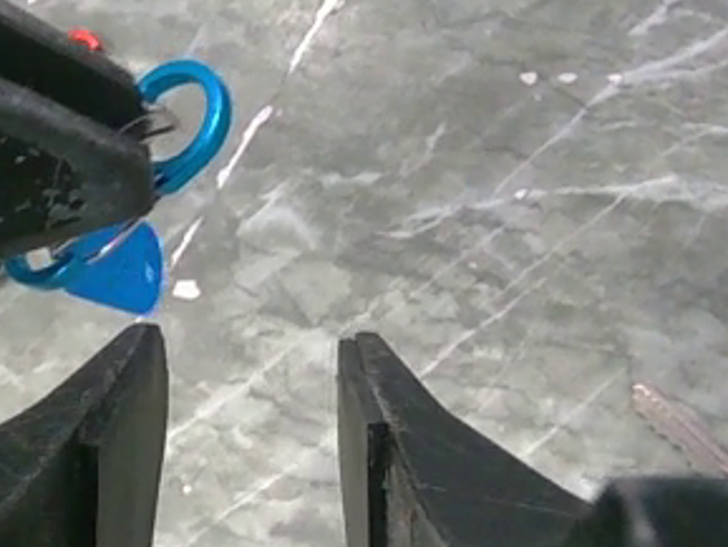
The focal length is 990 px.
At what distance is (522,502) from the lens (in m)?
0.084

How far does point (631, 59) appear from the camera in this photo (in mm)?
287

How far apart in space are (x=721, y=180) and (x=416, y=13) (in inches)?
4.02

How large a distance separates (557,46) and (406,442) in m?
0.217

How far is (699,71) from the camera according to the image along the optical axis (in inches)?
11.07

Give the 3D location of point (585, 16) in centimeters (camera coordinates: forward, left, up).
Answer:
(29.2, -6.5, 7.5)

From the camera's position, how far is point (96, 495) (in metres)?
0.103

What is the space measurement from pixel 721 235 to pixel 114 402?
0.658 ft

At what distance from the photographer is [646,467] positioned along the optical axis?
0.265m

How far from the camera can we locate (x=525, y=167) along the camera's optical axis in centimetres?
28.8

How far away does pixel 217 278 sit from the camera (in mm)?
305

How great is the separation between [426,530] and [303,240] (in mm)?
225

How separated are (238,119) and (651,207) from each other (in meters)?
0.128

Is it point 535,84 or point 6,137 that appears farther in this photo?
point 535,84

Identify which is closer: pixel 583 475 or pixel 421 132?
pixel 583 475

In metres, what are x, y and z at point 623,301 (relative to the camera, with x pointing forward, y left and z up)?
(0.274, -0.070, -0.007)

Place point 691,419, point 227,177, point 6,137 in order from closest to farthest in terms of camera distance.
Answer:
point 6,137 → point 691,419 → point 227,177

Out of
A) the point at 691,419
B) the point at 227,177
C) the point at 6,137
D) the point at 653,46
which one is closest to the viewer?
the point at 6,137

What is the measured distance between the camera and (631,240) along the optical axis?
0.908 feet

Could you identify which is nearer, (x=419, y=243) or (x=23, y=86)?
(x=23, y=86)

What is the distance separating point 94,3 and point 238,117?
0.241 ft

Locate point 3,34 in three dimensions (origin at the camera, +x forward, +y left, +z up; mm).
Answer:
(149, 56, 37)

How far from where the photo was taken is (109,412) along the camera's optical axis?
0.367ft
